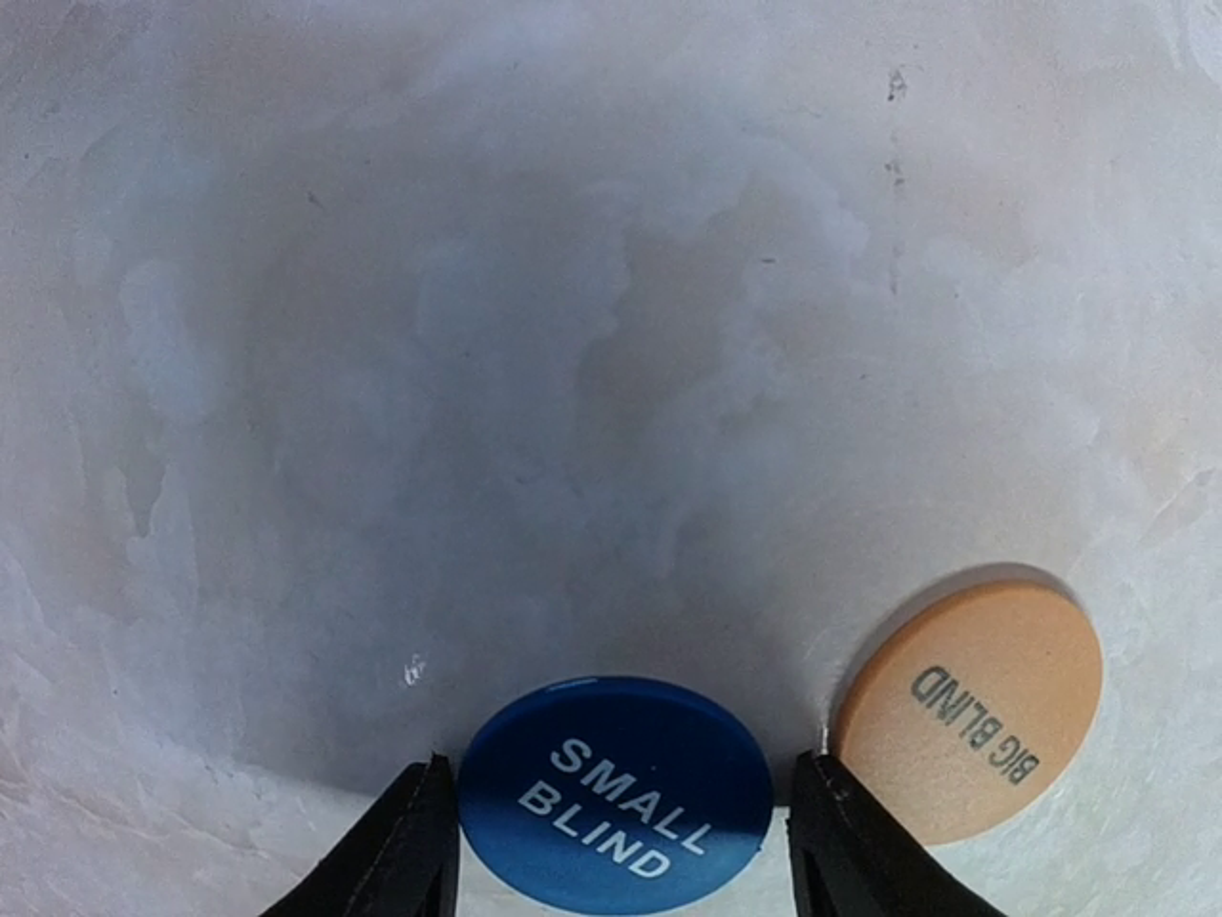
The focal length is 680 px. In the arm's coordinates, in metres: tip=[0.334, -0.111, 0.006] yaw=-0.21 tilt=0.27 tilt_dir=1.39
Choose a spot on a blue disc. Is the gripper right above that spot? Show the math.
Blue disc: at (617, 793)
Going straight down, the gripper lands at: (621, 793)
Gap right in the image ≈ 0.000 m
Gap up in the image ≈ 0.002 m
Image right, in the arm's axes = (cos(yaw), sin(yaw)) = (cos(-0.21), sin(-0.21)) = (0.978, -0.208)
Image up, in the arm's axes = (-sin(yaw), cos(yaw)) = (0.208, 0.978)
Move = gap right × image right + gap up × image up = 0.000 × (0.978, -0.208) + 0.002 × (0.208, 0.978) = (0.000, 0.002) m
Target = tip + move = (0.334, -0.111) + (0.000, 0.002) = (0.334, -0.109) m
Length of the move = √(0.000² + 0.002²) = 0.002 m
Lined up (within 0.02 m)? 0.002 < 0.02, so yes
